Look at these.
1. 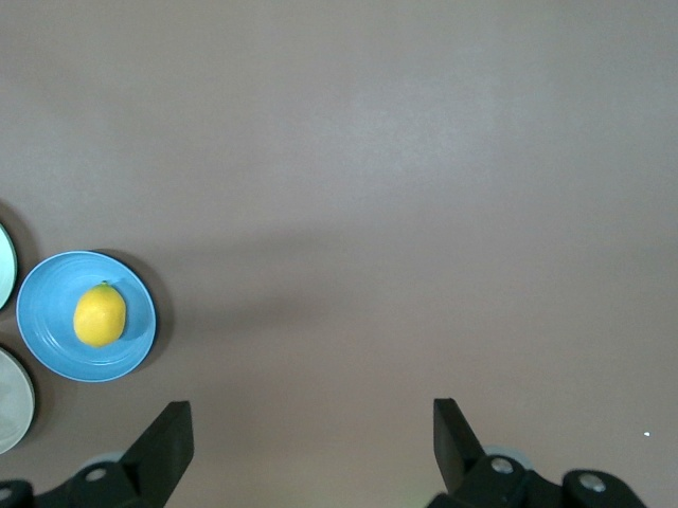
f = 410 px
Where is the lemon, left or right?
left

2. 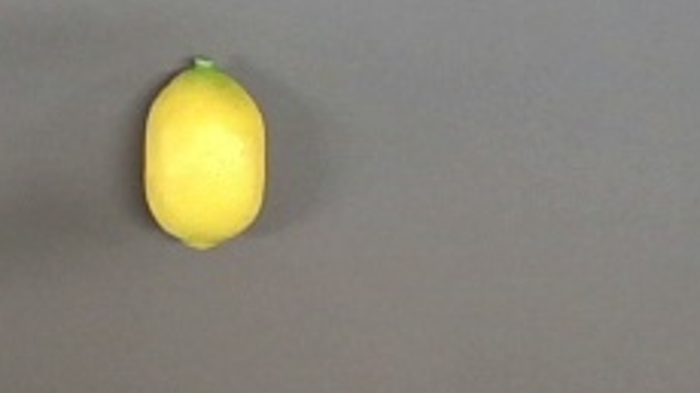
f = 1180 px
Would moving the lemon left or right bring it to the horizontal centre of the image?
right

